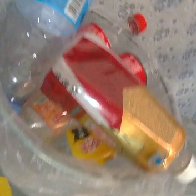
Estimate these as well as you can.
To center the gripper on the orange bottle located at (x=154, y=132), go left or right?
=> Right
Left of the end effector or right of it, where's the bin located at (x=19, y=163)?
=> Left
How far ahead, along the approach direction, is the orange bottle located at (x=154, y=132) from the gripper fingers? Report lengths in millimeters. A rough figure will do.
=> About 101mm
Distance the end effector must still advance to come level with the bin located at (x=19, y=163)? Report lengths in millimeters. A rough figure will do.
=> About 73mm
